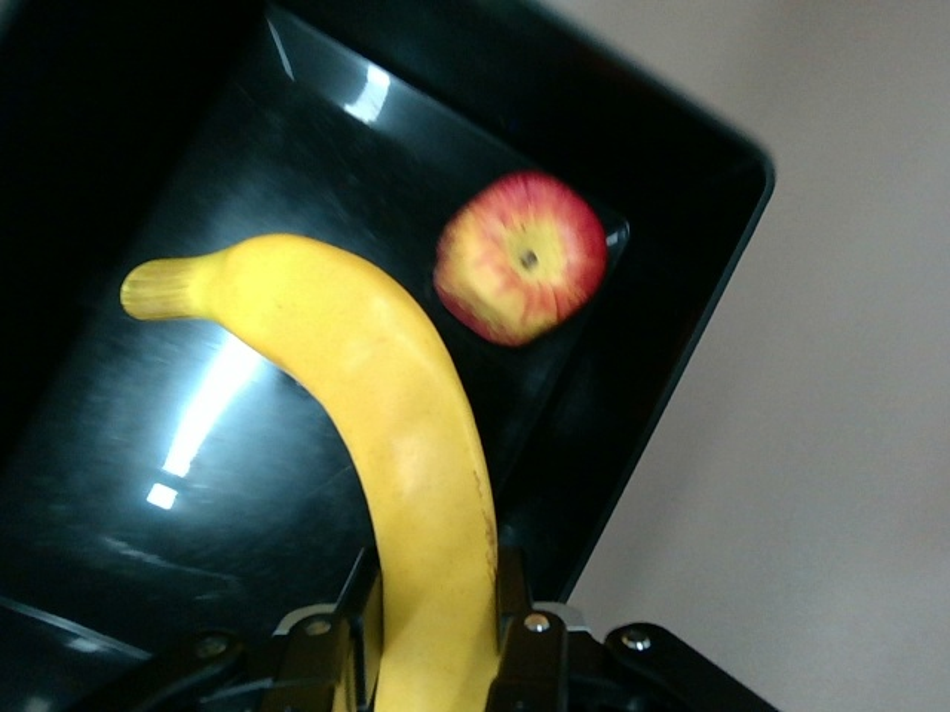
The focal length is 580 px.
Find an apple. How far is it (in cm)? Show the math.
Pixel: (523, 251)
Opposite edges: (460, 319), (581, 198)
Size in the image = √((581 - 460)² + (319 - 198)²) = 171 px
Real size ≈ 7.2 cm
Distance = focal length × real size / size in the image = 580 × 7.2 / 171 = 24.4 cm
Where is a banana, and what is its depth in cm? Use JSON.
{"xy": [299, 297], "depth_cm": 14.1}
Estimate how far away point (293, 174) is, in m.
0.274
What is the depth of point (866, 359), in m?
0.335
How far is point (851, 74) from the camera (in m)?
0.325
